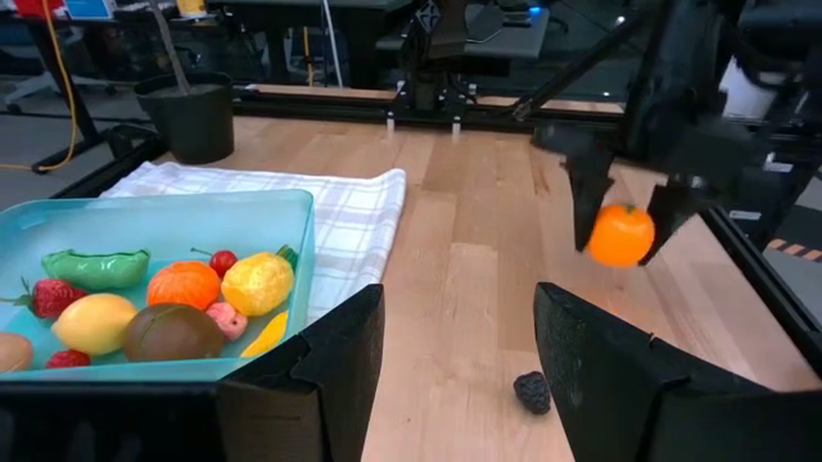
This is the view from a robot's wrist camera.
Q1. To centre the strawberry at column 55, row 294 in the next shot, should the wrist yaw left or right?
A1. left

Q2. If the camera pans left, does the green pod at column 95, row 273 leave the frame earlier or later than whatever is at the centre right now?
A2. later

